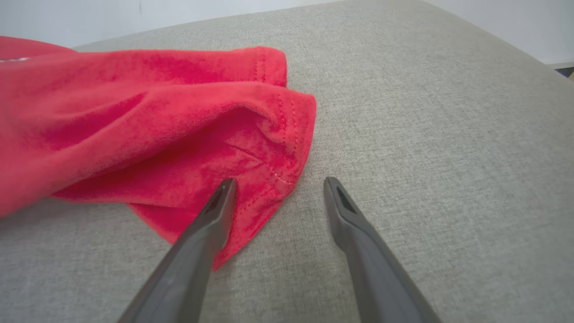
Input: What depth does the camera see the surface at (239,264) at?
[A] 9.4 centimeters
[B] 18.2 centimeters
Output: A
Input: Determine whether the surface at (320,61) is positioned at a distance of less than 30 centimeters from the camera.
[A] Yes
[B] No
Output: A
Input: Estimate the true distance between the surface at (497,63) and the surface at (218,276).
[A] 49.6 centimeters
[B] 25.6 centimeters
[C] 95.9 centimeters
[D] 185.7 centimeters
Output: B
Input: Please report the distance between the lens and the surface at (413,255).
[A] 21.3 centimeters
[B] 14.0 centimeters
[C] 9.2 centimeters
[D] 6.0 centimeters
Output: C
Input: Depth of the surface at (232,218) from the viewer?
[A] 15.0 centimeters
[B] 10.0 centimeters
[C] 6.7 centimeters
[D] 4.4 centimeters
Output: B
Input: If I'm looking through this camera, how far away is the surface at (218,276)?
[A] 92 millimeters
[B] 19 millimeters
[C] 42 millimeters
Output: A
